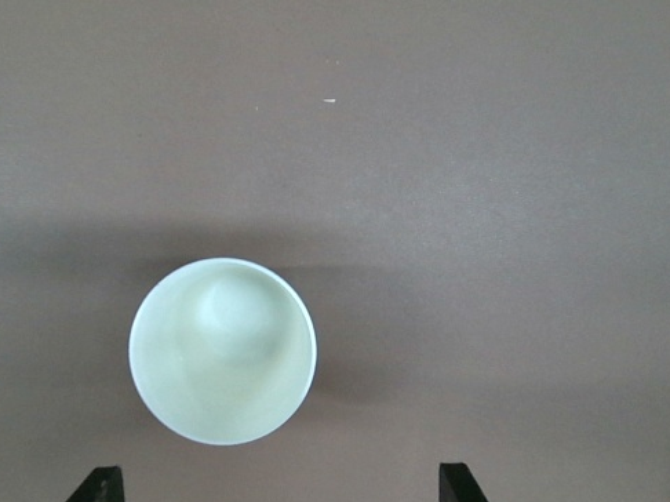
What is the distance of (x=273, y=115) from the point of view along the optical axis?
286 millimetres

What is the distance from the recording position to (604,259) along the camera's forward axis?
29.2 centimetres

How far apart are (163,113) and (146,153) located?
0.023 m

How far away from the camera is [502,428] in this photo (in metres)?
0.294

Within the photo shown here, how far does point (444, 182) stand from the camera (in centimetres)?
28.9

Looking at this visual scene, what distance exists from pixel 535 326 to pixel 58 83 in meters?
0.289

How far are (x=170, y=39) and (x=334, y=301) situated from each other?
0.164 meters

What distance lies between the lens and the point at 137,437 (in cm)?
29.0

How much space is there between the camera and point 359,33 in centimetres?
28.6

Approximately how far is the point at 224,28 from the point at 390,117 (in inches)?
3.92

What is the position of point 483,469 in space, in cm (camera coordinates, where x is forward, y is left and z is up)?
(29.5, -8.3, -12.3)

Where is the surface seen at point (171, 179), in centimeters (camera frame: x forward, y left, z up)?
(28.6, 8.8, 3.8)

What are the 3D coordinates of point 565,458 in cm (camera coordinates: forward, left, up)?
(29.6, -12.9, -11.6)

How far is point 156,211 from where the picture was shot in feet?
0.939

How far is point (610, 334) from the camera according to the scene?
294 millimetres

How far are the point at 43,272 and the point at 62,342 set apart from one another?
0.132 feet

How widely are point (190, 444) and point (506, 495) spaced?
7.08 inches

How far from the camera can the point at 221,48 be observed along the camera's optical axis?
0.932 feet
